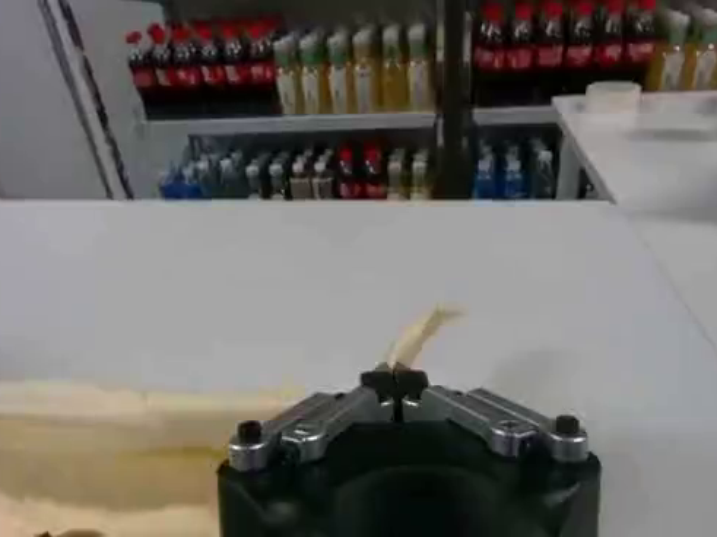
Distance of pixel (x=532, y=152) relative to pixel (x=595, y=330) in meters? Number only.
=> 1.07
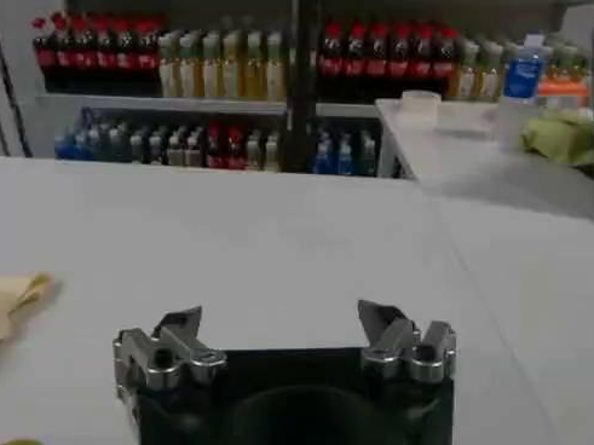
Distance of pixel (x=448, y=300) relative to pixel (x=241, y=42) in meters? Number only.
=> 1.18
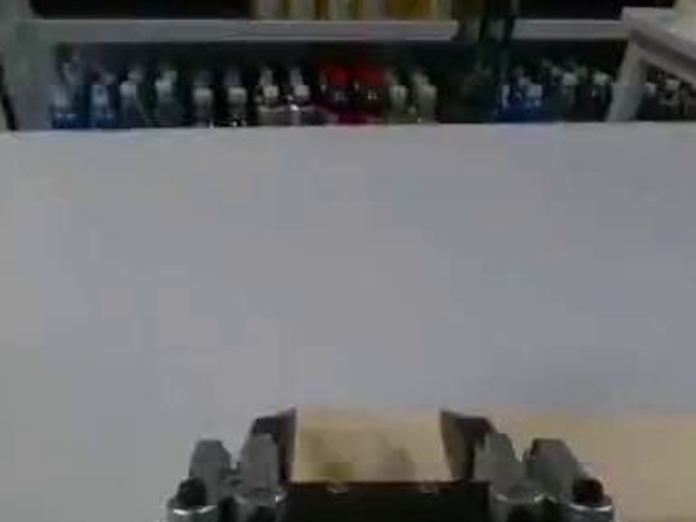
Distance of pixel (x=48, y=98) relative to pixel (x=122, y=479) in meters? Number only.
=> 1.24
